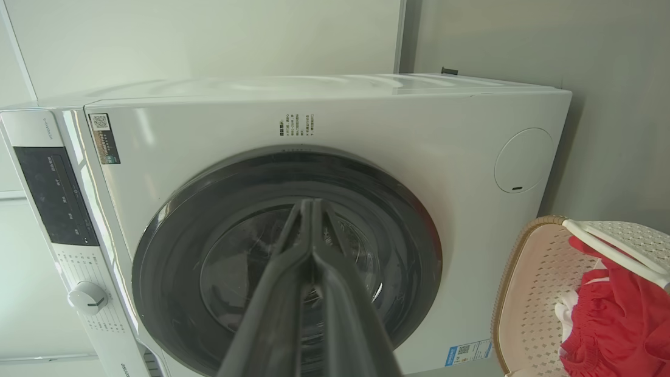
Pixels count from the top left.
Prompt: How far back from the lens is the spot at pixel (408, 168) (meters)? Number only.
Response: 0.462

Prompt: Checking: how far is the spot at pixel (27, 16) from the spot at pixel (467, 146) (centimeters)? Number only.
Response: 117.7

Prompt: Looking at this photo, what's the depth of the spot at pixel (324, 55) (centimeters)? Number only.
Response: 96.1

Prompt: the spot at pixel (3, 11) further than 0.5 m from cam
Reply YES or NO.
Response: YES

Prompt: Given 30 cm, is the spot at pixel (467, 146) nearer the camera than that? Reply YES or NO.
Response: NO

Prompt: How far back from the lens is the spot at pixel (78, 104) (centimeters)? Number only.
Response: 38.6

